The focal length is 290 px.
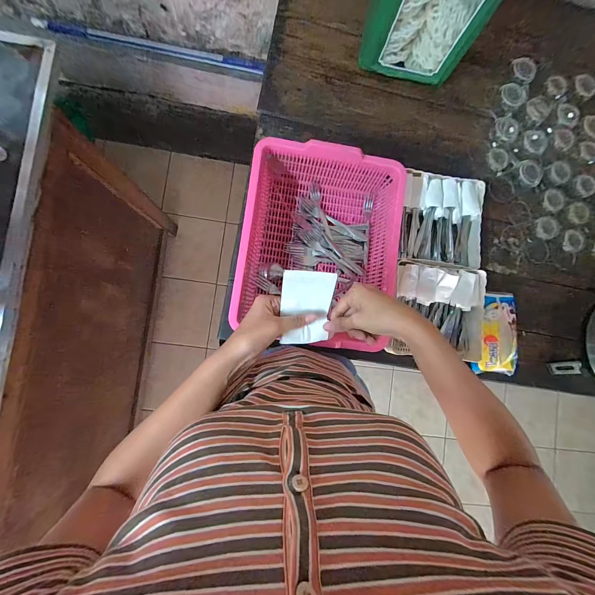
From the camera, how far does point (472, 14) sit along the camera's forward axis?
1.869 ft

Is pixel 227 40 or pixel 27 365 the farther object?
pixel 227 40

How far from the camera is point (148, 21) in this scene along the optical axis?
1.114 m

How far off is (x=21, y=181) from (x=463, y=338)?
96.9 centimetres

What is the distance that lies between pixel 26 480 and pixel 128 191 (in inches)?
31.91

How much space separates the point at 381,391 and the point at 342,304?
3.600 feet

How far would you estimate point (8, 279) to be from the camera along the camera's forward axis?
0.525m

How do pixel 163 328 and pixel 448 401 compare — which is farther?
pixel 163 328

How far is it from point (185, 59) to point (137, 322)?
113.2 cm

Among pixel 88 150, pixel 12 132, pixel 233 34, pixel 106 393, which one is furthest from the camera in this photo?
pixel 233 34

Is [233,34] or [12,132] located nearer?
[12,132]

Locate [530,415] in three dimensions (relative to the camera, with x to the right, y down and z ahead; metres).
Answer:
(1.148, 0.582, 1.409)

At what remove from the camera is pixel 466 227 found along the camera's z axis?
2.236 ft

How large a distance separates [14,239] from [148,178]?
37.41 inches

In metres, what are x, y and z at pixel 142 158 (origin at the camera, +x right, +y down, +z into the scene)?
(-0.710, -0.639, 1.313)

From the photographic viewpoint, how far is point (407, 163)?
72.4 centimetres

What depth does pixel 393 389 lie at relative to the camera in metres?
1.396

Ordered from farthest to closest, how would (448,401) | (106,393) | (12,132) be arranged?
(106,393) > (12,132) > (448,401)

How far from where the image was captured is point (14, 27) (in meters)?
1.158

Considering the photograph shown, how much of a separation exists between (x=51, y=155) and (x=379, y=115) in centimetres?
75.4

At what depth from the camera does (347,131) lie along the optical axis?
71.8 cm

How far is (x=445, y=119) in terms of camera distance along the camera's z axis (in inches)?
28.88

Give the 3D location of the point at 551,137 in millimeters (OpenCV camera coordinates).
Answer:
(593, -375, 669)
